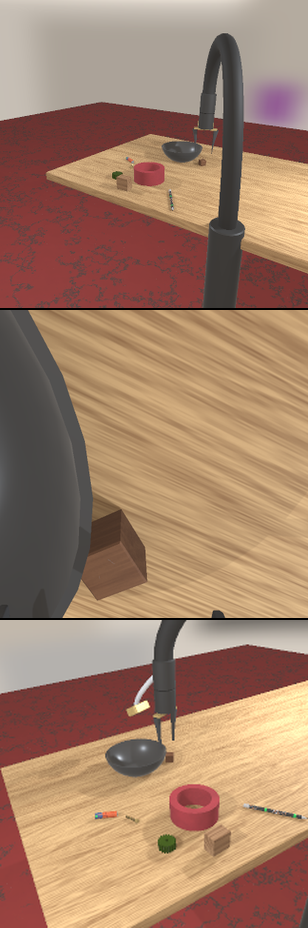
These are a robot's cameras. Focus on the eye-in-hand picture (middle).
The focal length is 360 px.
- The cube at pixel (113, 556) within 10 mm of the fingers' ends? Yes or no?
- no
